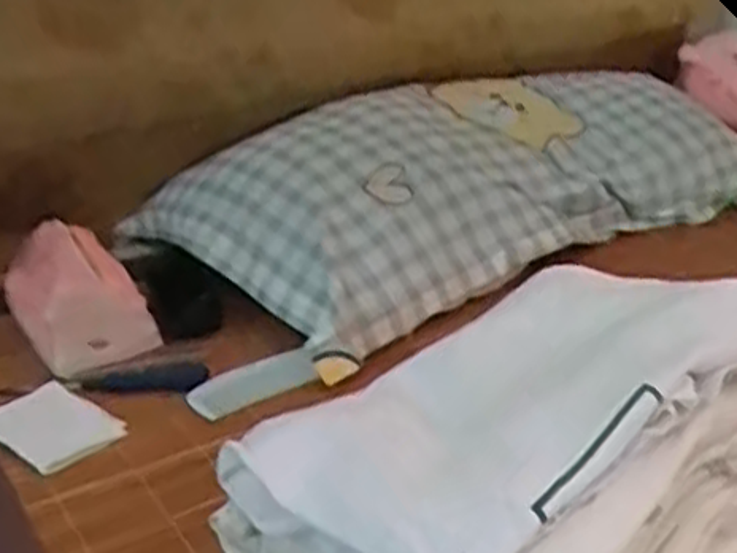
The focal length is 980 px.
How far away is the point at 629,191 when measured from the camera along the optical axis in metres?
1.036

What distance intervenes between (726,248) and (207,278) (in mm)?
528

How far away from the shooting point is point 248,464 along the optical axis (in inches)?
17.69

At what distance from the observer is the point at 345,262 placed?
0.851 metres

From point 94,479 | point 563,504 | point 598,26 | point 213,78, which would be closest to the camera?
point 563,504

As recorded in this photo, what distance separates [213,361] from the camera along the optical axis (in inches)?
31.08

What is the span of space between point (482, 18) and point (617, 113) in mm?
200

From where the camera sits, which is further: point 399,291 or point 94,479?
point 399,291

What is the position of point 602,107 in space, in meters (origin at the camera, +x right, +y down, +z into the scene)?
(0.266, -0.192, 1.118)

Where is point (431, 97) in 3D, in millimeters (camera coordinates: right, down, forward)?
(69, -196, 1073)

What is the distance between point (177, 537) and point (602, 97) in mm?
752

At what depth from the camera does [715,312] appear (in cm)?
50.9

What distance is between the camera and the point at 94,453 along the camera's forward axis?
2.234ft

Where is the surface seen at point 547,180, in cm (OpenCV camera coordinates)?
(18.2, -9.8, 100.2)

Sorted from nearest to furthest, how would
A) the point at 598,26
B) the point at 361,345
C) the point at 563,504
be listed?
the point at 563,504
the point at 361,345
the point at 598,26

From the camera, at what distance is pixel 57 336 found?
750 mm

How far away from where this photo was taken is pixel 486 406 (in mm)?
458

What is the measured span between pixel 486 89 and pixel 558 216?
0.231 meters

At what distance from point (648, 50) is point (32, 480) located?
1.017m

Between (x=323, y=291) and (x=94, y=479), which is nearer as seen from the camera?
(x=94, y=479)

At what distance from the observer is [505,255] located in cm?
91.7

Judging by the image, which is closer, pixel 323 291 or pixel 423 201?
pixel 323 291

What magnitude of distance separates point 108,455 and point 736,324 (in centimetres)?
42.5
